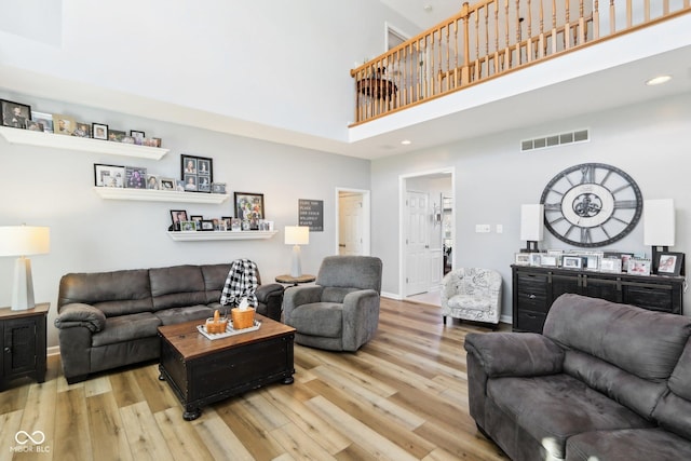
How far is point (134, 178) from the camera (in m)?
3.855
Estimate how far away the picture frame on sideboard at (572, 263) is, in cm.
376.6
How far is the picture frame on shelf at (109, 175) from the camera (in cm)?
372.3
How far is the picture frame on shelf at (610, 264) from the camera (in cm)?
349.6
